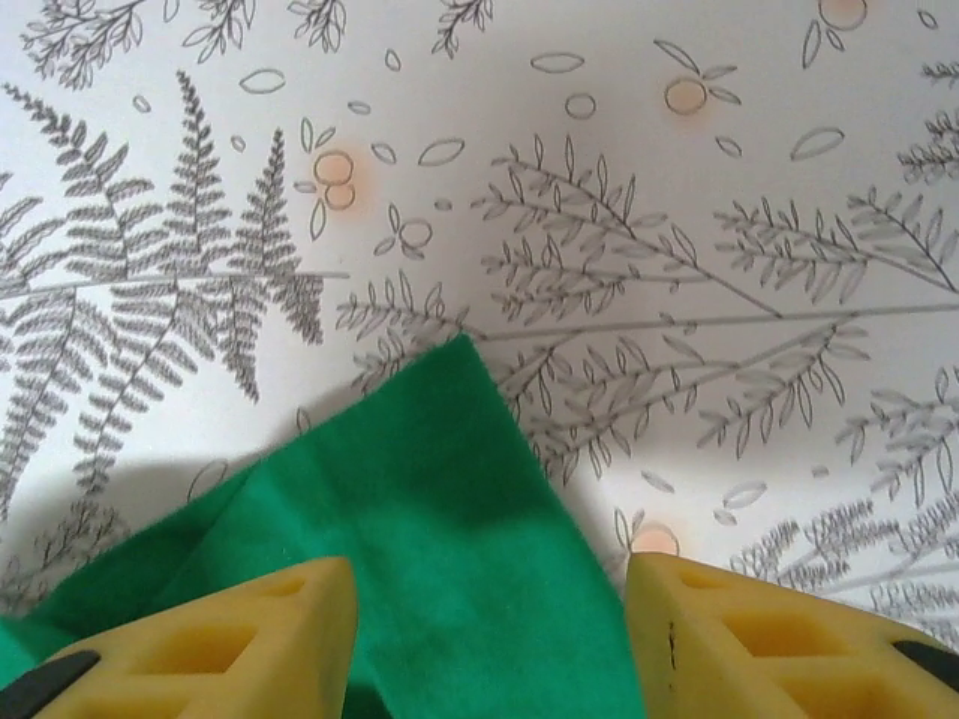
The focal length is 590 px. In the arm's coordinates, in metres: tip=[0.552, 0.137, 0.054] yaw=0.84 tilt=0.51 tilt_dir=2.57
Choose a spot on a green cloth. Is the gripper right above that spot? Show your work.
Green cloth: pixel (490, 610)
Where the gripper would land: (502, 535)
Error right in the image ≈ -0.003 m
Error up in the image ≈ -0.016 m
Image right, in the arm's axes = (cos(yaw), sin(yaw)) = (cos(0.84), sin(0.84)) = (0.667, 0.745)
Image up, in the arm's axes = (-sin(yaw), cos(yaw)) = (-0.745, 0.667)
Move = error right * image right + error up * image up = -0.003 * (0.667, 0.745) + (-0.016) * (-0.745, 0.667) = (0.010, -0.013) m
Target = tip + move = (0.552, 0.137) + (0.010, -0.013) = (0.562, 0.124) m
Length of the move = sqrt(0.010^2 + (-0.013)^2) = 0.016 m
Lined up (within 0.02 m)? 0.016 < 0.02, so yes
